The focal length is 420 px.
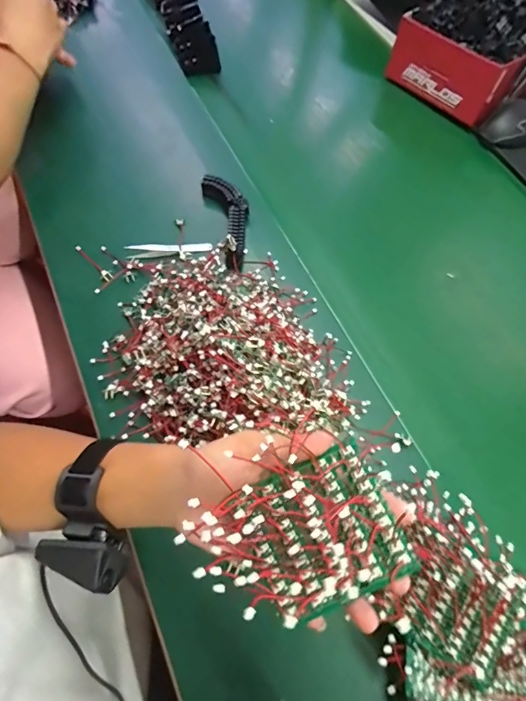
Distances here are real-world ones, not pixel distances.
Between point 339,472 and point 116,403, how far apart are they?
27.8cm

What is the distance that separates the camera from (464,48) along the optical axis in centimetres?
68.1

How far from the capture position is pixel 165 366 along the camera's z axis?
451 mm

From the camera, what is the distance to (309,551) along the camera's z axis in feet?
0.81

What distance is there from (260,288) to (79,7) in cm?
72.9

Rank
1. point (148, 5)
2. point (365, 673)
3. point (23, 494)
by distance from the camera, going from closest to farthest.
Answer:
point (23, 494) → point (365, 673) → point (148, 5)

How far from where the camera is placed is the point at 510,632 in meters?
0.29

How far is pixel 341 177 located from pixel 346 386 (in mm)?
1005

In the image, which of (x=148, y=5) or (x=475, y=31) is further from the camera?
(x=148, y=5)

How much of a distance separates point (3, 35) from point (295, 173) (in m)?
0.99

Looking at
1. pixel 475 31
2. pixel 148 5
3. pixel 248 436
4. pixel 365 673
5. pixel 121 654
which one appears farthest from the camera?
pixel 148 5

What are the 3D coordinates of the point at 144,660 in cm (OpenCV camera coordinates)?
(-13.0, 34.1, 45.1)

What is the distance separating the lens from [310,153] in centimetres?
130.3

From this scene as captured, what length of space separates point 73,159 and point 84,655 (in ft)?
2.20

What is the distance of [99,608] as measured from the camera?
0.42 metres

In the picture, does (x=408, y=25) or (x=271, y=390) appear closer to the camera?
(x=271, y=390)

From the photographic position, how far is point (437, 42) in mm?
681

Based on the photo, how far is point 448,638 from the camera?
299mm

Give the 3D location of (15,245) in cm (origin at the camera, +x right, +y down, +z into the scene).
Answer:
(-39.2, -16.4, 66.8)

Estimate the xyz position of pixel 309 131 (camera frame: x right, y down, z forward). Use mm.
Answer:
(137, -643, 1267)

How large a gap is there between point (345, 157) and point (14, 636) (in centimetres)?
130.2

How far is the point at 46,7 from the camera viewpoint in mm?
560

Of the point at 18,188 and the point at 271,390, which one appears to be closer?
the point at 271,390
